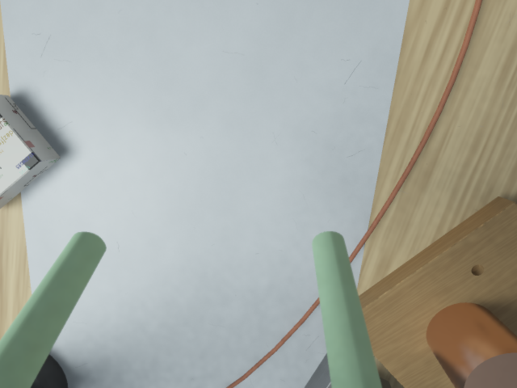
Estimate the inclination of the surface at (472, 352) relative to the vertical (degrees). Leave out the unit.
0
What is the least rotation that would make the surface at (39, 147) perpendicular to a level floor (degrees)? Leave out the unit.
0
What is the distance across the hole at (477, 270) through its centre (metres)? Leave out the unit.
0.01
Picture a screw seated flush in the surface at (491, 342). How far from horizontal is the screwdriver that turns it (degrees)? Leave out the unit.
0
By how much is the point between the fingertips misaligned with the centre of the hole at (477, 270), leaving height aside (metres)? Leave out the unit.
0.18
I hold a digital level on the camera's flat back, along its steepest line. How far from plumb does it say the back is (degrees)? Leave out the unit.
76
